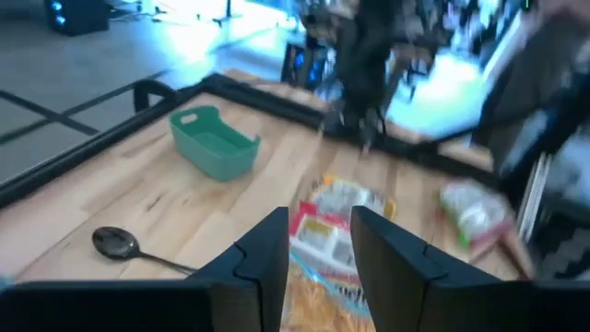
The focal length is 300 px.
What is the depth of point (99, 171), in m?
0.459
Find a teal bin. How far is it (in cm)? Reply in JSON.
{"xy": [219, 138], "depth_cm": 58.3}
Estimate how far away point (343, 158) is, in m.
0.625
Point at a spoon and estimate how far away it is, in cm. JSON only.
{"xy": [115, 243], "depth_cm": 35.1}
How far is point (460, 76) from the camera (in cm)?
367.8
